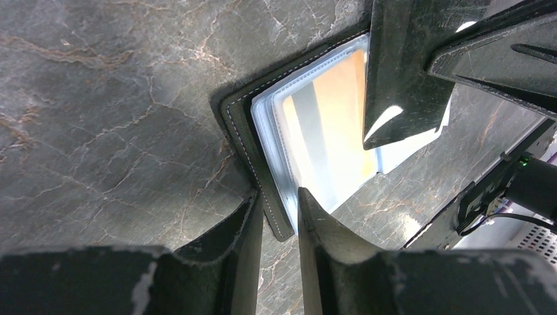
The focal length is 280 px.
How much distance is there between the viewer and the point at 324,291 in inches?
2.23

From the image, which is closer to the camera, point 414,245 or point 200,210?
point 200,210

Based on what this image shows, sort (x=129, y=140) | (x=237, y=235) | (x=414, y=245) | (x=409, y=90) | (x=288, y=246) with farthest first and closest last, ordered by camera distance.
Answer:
(x=414, y=245)
(x=288, y=246)
(x=409, y=90)
(x=129, y=140)
(x=237, y=235)

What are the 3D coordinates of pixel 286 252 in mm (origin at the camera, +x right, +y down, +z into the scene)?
(2, 63, 191)

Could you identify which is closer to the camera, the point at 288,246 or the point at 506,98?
the point at 506,98

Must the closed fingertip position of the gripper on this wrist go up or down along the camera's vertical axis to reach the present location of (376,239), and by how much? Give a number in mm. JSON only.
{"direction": "down", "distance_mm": 55}

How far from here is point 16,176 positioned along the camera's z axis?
0.299 feet

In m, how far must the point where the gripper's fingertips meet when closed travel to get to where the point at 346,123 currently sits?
0.052

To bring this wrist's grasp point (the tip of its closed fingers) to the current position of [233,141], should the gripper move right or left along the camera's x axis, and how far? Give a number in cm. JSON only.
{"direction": "left", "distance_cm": 2.1}

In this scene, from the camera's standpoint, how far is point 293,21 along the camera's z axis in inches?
4.69

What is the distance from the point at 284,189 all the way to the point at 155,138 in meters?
0.067

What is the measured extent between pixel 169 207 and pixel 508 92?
0.176 meters

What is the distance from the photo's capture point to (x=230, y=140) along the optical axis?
128 millimetres

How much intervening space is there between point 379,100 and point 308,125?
0.050 meters

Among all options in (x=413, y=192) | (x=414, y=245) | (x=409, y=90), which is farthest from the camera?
(x=414, y=245)

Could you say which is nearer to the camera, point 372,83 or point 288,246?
point 372,83

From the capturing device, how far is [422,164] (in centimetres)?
24.2

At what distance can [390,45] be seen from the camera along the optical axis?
14.1 centimetres

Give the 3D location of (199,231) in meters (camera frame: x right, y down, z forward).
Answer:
(-0.042, 0.037, 0.143)

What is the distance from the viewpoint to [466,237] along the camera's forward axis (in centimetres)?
41.9

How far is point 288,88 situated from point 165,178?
0.064 m

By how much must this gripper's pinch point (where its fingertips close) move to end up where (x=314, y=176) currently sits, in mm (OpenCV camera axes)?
(19, -9, 5)

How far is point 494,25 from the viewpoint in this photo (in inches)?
5.20

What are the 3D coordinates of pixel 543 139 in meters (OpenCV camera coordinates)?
(0.357, -0.026, 0.386)

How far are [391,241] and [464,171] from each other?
0.374ft

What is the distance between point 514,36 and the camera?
0.422 ft

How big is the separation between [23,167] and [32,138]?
0.034ft
